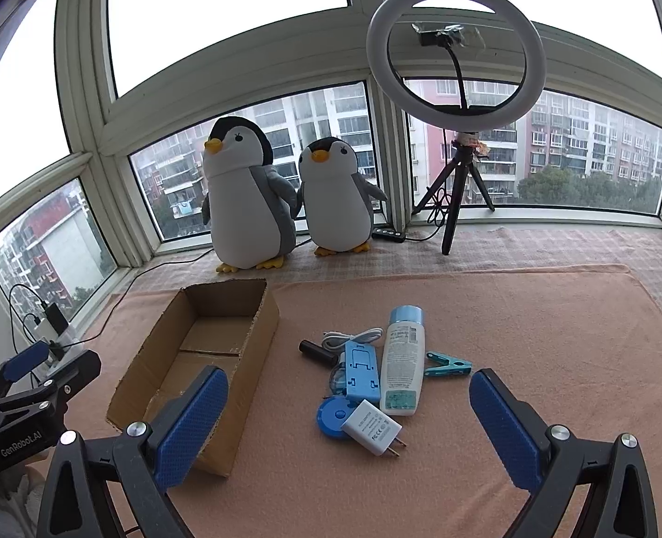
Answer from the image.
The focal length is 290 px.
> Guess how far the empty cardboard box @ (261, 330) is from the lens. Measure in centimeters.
34.9 cm
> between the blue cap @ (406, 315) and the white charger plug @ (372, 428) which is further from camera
the blue cap
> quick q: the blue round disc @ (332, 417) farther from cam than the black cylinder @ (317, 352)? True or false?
false
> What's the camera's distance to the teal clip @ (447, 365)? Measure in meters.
0.286 m
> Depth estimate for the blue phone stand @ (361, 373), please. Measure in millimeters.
293 mm
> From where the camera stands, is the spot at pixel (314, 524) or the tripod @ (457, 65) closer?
the spot at pixel (314, 524)
